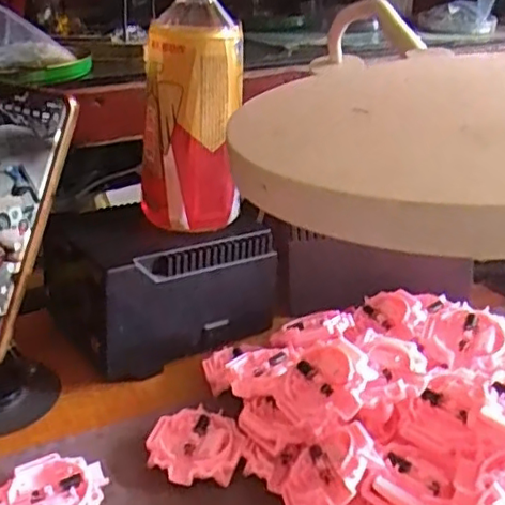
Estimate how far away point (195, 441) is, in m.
0.369
